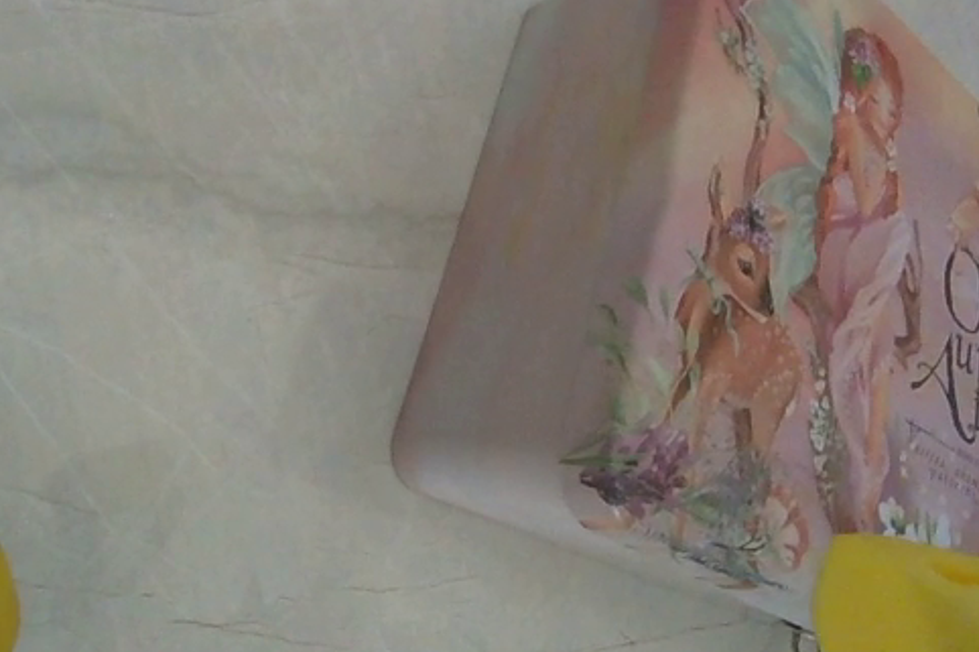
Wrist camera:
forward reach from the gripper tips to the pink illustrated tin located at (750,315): 9.2 cm
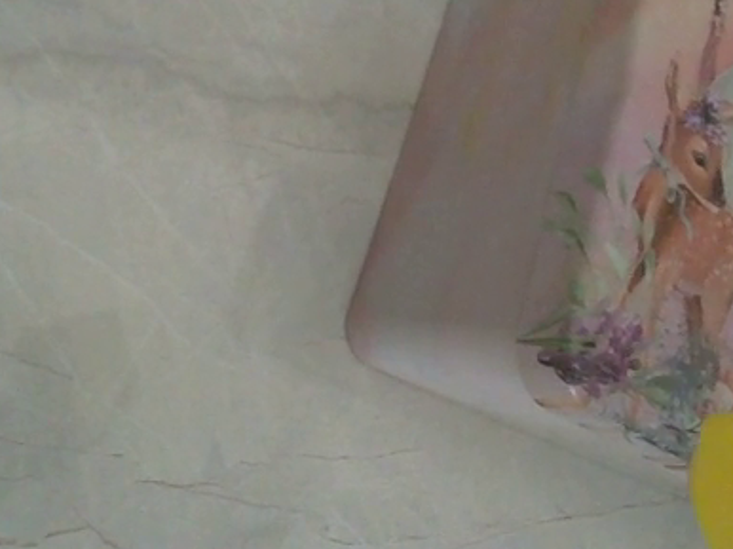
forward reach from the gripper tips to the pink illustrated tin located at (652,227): 7.5 cm
